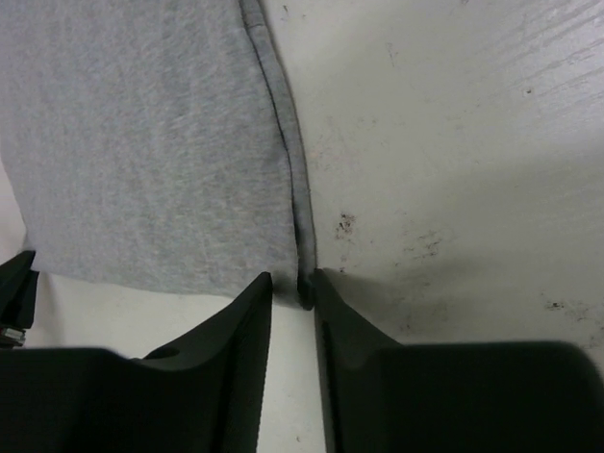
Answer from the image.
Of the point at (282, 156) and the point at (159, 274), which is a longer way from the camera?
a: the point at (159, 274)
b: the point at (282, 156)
a
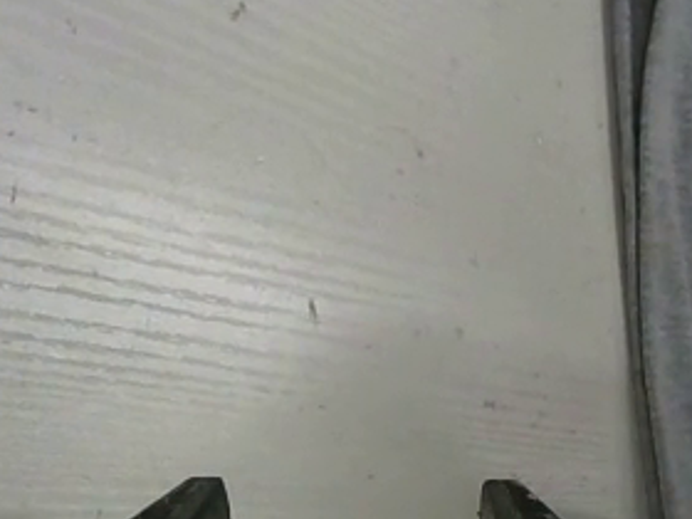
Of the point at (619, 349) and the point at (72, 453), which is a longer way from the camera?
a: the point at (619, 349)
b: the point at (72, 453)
a
